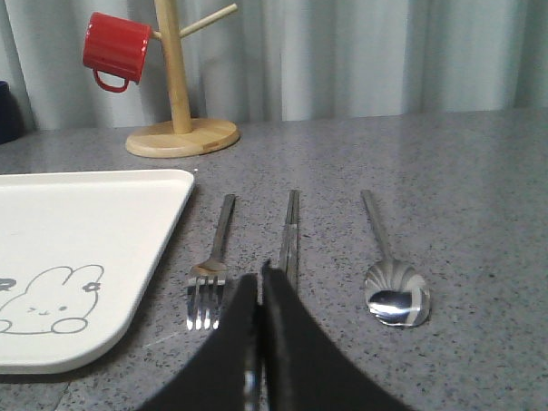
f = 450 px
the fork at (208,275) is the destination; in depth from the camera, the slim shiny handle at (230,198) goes closer
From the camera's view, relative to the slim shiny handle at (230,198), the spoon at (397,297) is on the right.
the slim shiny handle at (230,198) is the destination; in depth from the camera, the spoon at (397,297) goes farther
